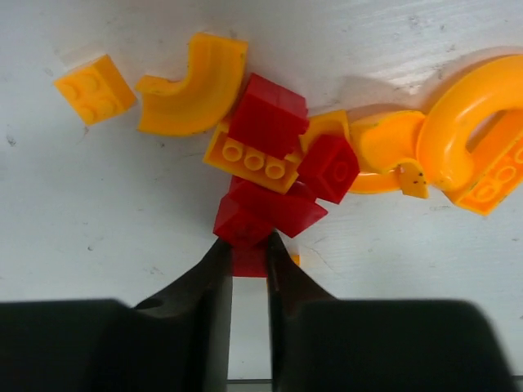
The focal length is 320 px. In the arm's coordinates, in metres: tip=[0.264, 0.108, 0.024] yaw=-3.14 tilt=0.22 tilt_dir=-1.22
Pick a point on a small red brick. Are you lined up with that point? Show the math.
Small red brick: pixel (248, 263)
Where the gripper would land: (251, 240)
Offset right in the image ≈ 0.000 m
Offset up in the image ≈ 0.002 m
Image right, in the arm's axes = (cos(yaw), sin(yaw)) = (cos(-3.14), sin(-3.14)) = (-1.000, -0.002)
Image up, in the arm's axes = (-sin(yaw), cos(yaw)) = (0.002, -1.000)
Move = offset right * image right + offset up * image up = 0.000 * (-1.000, -0.002) + 0.002 * (0.002, -1.000) = (0.000, -0.002) m
Target = tip + move = (0.264, 0.108) + (0.000, -0.002) = (0.264, 0.106) m
Length of the move = sqrt(0.000^2 + (-0.002)^2) = 0.002 m
Lined up (within 0.02 m)? 0.002 < 0.02, so yes
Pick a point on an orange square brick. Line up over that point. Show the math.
Orange square brick: pixel (95, 88)
Where the gripper would land: (251, 240)
Offset right in the image ≈ -0.044 m
Offset up in the image ≈ 0.074 m
Image right, in the arm's axes = (cos(yaw), sin(yaw)) = (cos(-3.14), sin(-3.14)) = (-1.000, -0.002)
Image up, in the arm's axes = (-sin(yaw), cos(yaw)) = (0.002, -1.000)
Move = offset right * image right + offset up * image up = -0.044 * (-1.000, -0.002) + 0.074 * (0.002, -1.000) = (0.044, -0.074) m
Target = tip + move = (0.264, 0.108) + (0.044, -0.074) = (0.308, 0.034) m
Length of the move = sqrt(0.044^2 + (-0.074)^2) = 0.086 m
Lined up before the move (within 0.02 m)? 0.086 >= 0.02, so no
